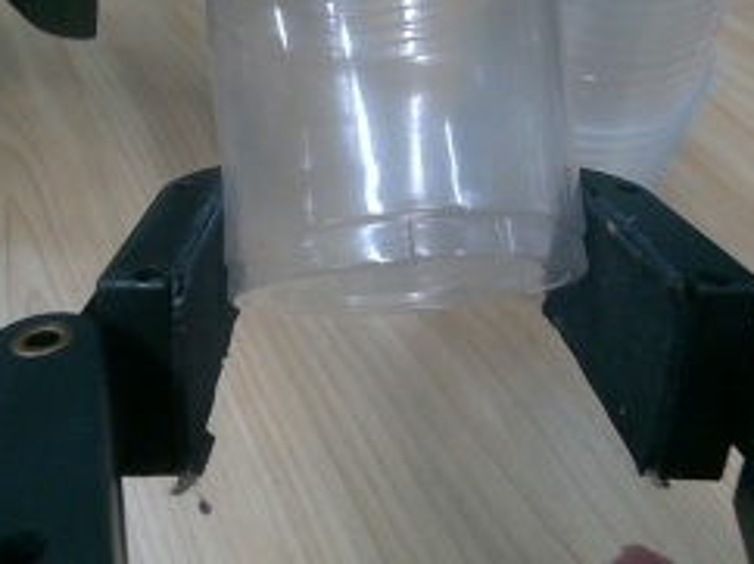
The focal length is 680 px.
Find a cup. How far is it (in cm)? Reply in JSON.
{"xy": [406, 210], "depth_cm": 7.7}
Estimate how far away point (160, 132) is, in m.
0.310
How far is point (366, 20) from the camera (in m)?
0.079
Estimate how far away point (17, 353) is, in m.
0.065
